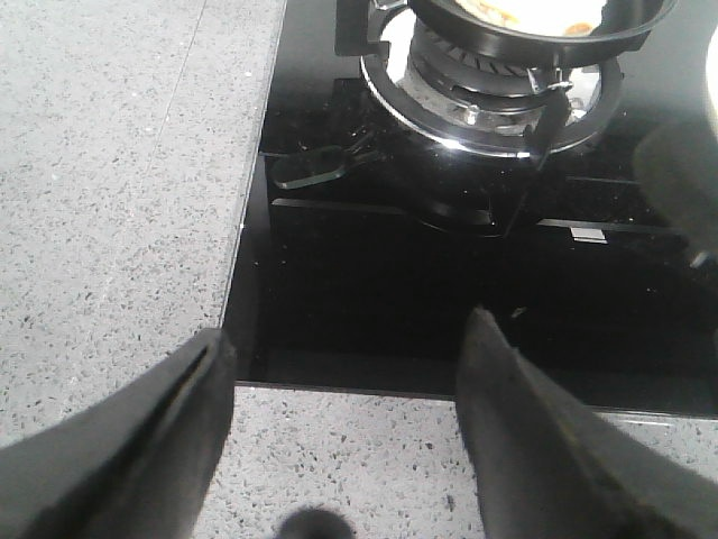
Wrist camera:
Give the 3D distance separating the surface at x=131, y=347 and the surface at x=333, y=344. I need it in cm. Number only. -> 9.4
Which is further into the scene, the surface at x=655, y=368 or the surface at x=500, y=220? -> surface at x=500, y=220
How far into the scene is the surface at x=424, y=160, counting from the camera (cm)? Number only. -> 33.6
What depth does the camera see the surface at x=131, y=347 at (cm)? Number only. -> 25.8
